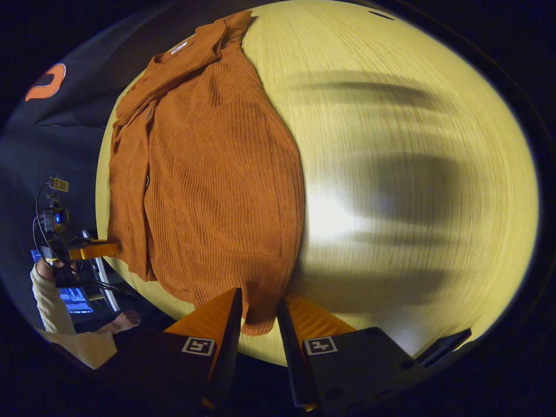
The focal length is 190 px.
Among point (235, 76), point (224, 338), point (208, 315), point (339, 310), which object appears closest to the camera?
point (224, 338)

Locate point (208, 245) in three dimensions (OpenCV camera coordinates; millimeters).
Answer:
(-60, 37, 152)

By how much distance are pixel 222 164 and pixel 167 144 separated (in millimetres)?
103

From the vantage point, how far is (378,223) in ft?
0.350

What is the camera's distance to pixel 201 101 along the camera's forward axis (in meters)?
0.157

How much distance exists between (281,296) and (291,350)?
62 mm

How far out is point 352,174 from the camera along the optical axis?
0.113 meters

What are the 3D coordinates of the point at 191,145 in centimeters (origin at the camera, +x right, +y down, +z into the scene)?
(-8.6, -7.3, 16.5)

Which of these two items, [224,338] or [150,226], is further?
[150,226]

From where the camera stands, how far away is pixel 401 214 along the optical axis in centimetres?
10.0

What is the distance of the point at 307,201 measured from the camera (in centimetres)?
12.7

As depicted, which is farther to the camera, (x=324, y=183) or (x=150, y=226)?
(x=150, y=226)

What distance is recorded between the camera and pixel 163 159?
0.185 metres

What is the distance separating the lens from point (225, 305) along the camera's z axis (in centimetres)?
10.4

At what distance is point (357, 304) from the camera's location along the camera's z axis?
110 mm

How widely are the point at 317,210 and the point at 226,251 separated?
0.080 meters

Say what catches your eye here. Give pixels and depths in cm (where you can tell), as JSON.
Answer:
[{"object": "shirt", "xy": [214, 174], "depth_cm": 15.3}, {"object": "table", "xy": [410, 174], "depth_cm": 9.6}, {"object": "small lit screen", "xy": [75, 298]}]
